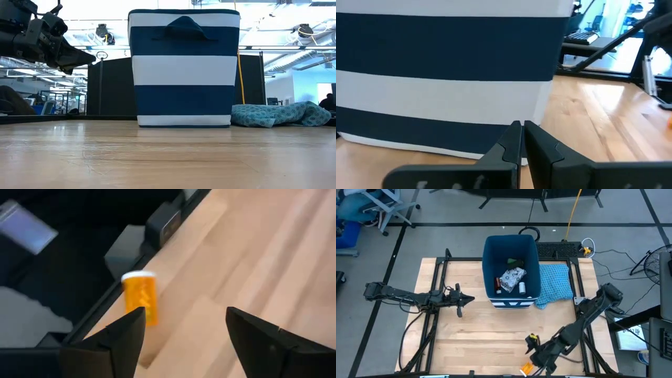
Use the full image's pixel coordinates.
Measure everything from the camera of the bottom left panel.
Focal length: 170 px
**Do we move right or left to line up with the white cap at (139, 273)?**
Going by the photo, left.

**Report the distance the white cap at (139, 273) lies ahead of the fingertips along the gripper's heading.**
That'd be 11.4 centimetres.

